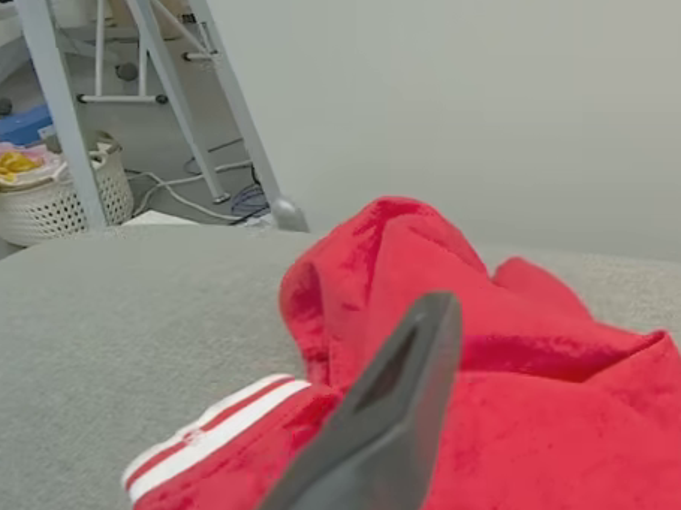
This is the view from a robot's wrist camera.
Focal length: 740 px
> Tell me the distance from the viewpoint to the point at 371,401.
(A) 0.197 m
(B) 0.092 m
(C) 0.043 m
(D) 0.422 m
B
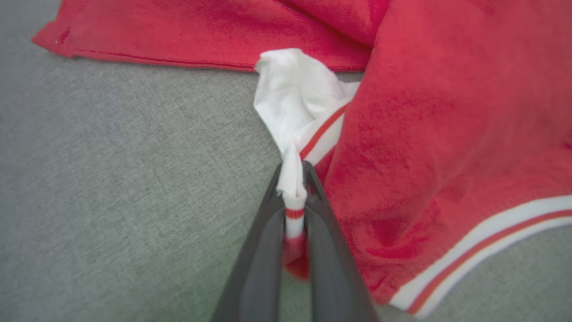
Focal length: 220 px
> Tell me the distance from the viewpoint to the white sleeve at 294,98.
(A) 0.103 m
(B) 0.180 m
A
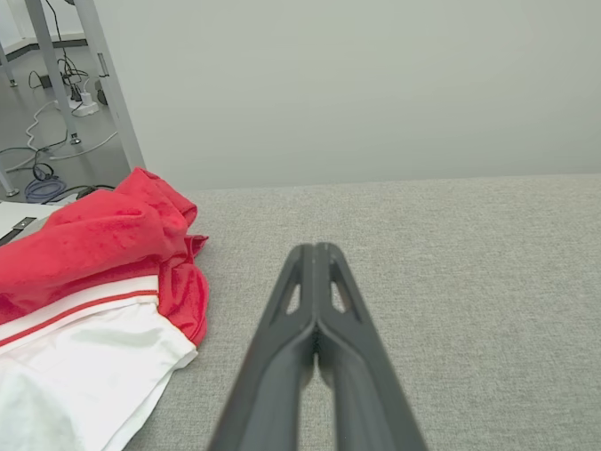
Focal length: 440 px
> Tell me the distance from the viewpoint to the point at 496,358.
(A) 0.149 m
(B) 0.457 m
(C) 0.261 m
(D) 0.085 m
C
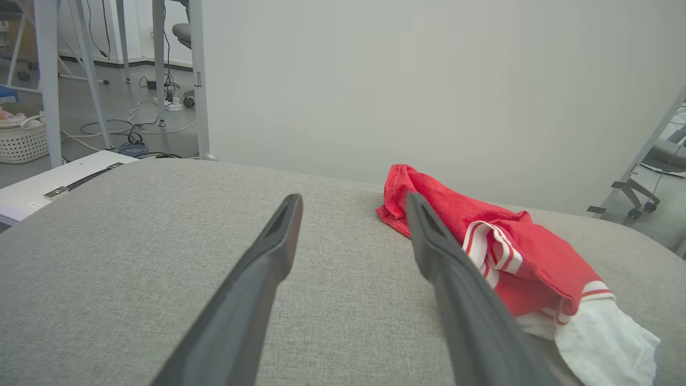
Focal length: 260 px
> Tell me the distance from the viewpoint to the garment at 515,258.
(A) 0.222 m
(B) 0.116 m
A
